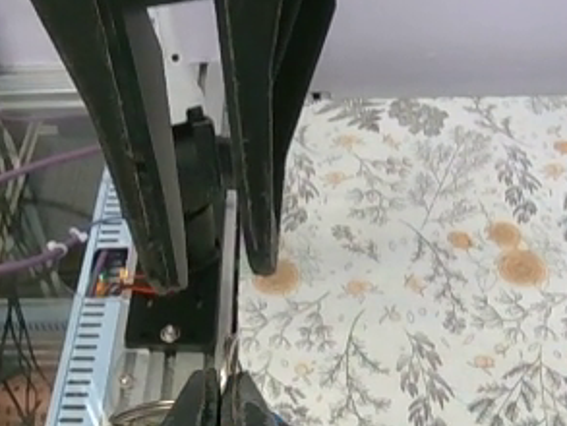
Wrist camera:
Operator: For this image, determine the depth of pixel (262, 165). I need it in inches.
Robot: about 6.0 in
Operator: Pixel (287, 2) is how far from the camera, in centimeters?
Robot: about 17.0 cm
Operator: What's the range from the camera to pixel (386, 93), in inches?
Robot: about 35.2 in
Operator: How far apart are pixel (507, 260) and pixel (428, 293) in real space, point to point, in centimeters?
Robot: about 7.8 cm
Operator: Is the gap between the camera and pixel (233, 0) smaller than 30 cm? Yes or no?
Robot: yes
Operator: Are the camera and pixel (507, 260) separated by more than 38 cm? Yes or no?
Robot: yes
